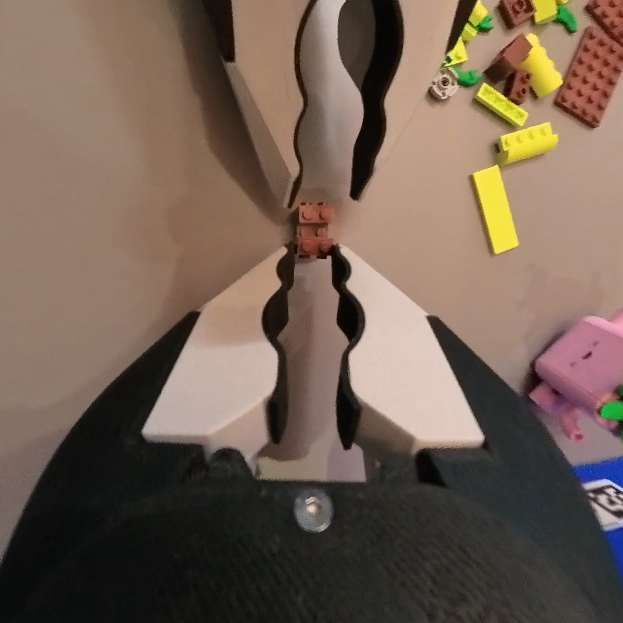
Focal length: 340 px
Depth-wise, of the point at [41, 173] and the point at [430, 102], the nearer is the point at [41, 173].
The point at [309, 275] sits 18 cm from the camera.
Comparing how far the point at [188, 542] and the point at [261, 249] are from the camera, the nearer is the point at [188, 542].
